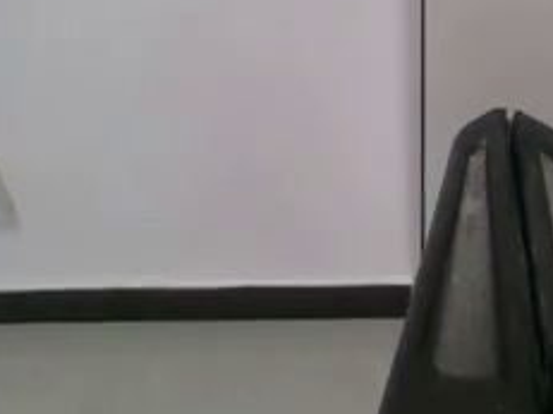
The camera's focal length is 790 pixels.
Taking depth into account, what's the distance between the spot at <8, 94> and the spot at <391, 128>? (in cm)

roughly 50.0 centimeters

Any idea how far the spot at <293, 154> is from the spot at <235, 53>? (in cm)

roughly 17.3 centimeters

Is it the spot at <238, 364> or the spot at <389, 166> that's farther from the camera?

the spot at <238, 364>

